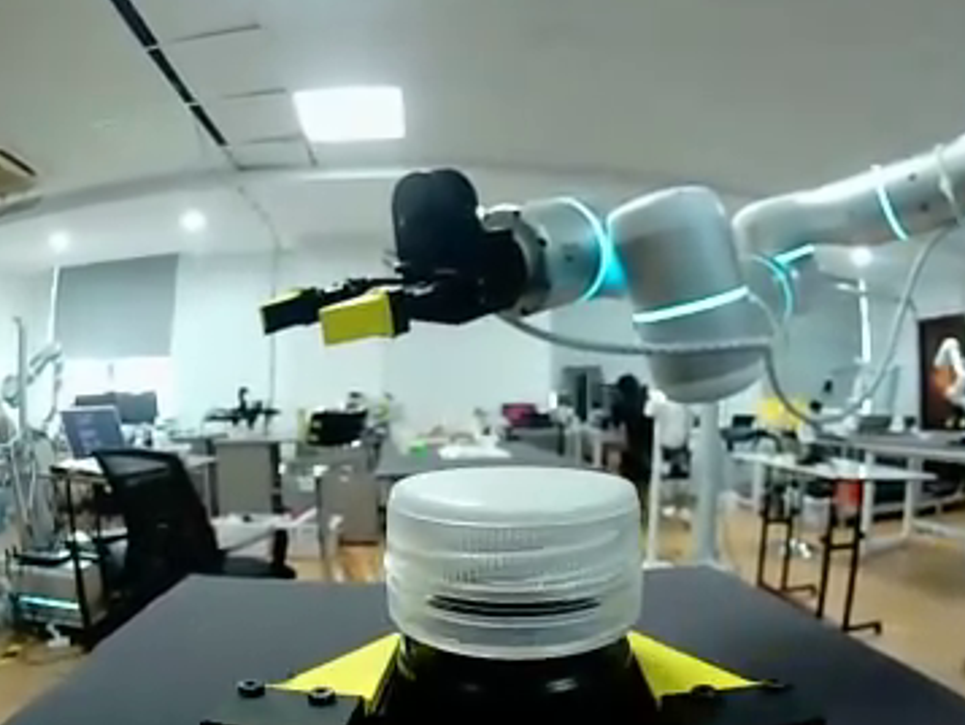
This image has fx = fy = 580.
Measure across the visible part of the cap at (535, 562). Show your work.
Actual size ≈ 4.2 cm
Edge pixels: (385, 562), (641, 562)
Size in the image = 641 - 385 = 256 px
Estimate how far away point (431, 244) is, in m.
0.382
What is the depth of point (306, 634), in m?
0.490
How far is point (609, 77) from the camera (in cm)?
232.8
